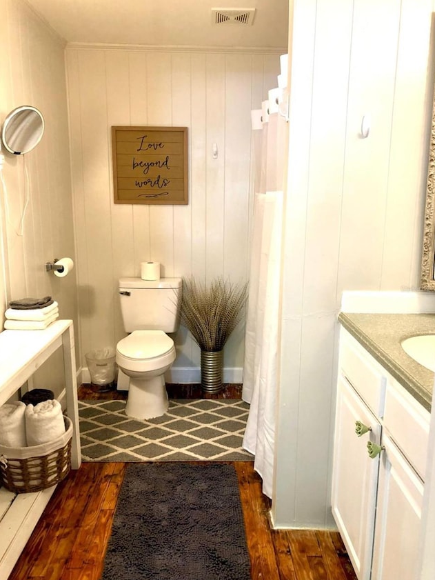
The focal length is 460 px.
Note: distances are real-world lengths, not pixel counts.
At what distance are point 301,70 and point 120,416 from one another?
2.20m

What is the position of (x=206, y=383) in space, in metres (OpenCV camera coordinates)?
(-0.08, 0.65, 3.24)

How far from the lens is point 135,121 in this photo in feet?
10.2

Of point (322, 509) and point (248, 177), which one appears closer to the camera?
point (322, 509)

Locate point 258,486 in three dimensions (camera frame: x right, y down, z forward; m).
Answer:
(0.20, 0.93, 2.21)

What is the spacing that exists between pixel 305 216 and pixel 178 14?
1.49m

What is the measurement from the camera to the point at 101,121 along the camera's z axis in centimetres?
309

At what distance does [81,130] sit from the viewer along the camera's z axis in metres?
3.09

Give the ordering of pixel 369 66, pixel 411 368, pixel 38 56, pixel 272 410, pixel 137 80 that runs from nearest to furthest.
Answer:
pixel 411 368 < pixel 369 66 < pixel 272 410 < pixel 38 56 < pixel 137 80

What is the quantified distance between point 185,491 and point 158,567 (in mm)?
461

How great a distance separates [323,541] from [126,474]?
0.98 m

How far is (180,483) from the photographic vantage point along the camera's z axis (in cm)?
222

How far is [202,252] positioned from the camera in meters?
3.27

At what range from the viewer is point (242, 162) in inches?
124

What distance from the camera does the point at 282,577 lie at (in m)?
1.68

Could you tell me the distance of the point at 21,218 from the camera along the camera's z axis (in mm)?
2284

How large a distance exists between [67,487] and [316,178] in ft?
5.87

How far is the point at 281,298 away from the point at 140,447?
1288 mm

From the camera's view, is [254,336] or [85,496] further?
[254,336]

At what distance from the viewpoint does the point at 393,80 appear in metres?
1.65

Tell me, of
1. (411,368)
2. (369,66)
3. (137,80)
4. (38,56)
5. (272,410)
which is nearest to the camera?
(411,368)

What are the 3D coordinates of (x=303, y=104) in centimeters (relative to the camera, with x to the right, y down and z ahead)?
(31, -67, 167)
